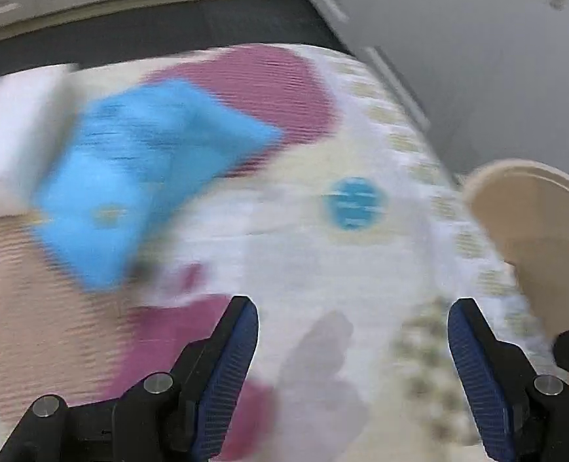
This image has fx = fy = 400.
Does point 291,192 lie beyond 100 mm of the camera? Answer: yes
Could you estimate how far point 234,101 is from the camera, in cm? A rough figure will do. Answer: 25 cm
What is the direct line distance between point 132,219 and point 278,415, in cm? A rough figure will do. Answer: 10 cm
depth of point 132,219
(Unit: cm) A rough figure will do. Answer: 15 cm
